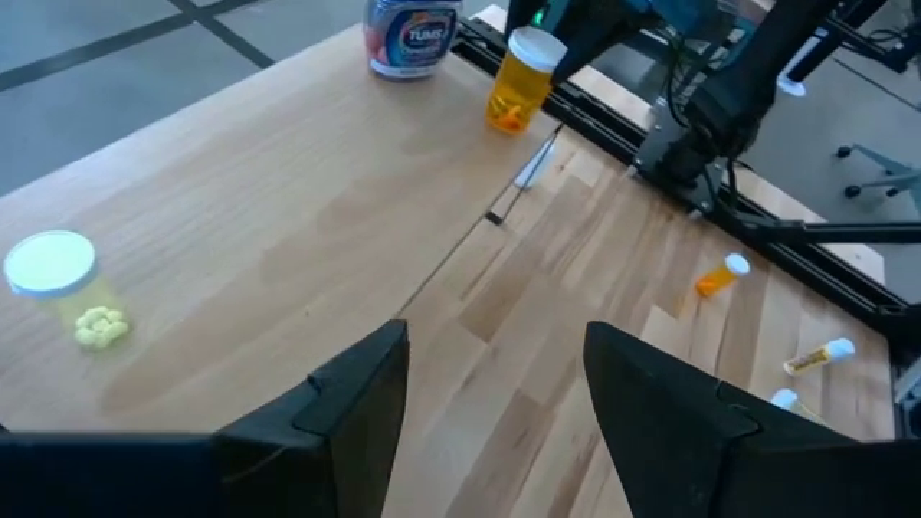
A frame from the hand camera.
If the robot's other arm moved the small white-capped medicine bottle located at (49, 264) into line with this gripper, toward which side of the image would it move it?
[A] left
[B] right
B
With the camera as the reference point, is the small white-capped medicine bottle located at (49, 264) closer or farther than the yellow bottle located at (536, 52)?
[A] closer
[B] farther
A
Assuming the gripper stays put, which way should the yellow bottle located at (536, 52) be moved to align with it? Select left or right.
[A] right
[B] left
B
For reaching the small white-capped medicine bottle located at (49, 264), does the yellow bottle located at (536, 52) go up or down in the picture?
[A] down
[B] up
A
